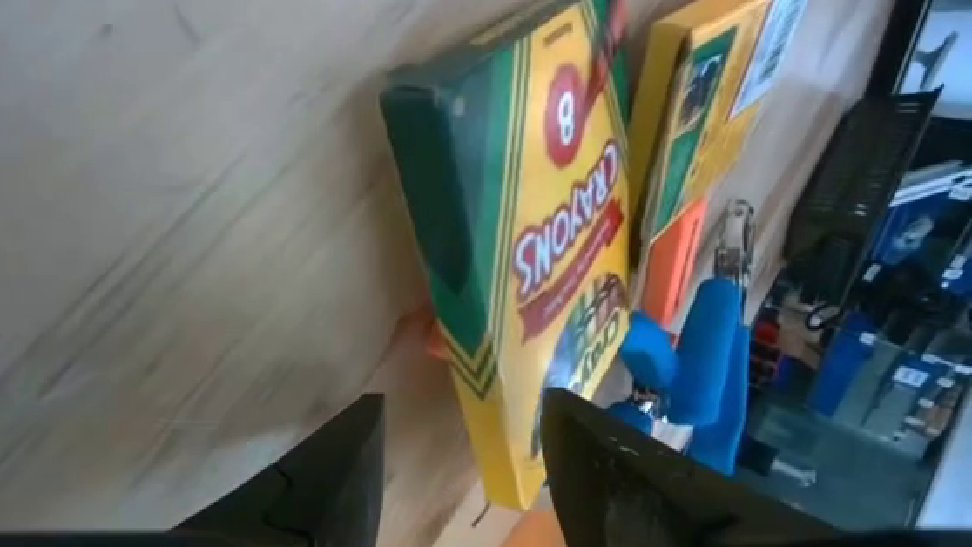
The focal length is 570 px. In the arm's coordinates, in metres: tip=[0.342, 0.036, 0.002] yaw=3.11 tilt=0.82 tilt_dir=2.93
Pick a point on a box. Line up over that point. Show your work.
Box: at (502, 112)
Going straight down, the gripper lands at: (451, 404)
Error right in the image ≈ 0.008 m
Error up in the image ≈ 0.055 m
Image right, in the arm's axes = (cos(yaw), sin(yaw)) = (cos(3.11), sin(3.11)) = (-1.000, 0.032)
Image up, in the arm's axes = (-sin(yaw), cos(yaw)) = (-0.032, -1.000)
Move = error right × image right + error up × image up = 0.008 × (-1.000, 0.032) + 0.055 × (-0.032, -1.000) = (-0.010, -0.055) m
Goal = tip + move = (0.342, 0.036) + (-0.010, -0.055) = (0.332, -0.019) m
Length of the move = √((-0.010)² + (-0.055)²) = 0.056 m
Lined up to begin with (within 0.02 m)? 0.056 ≥ 0.02, so no
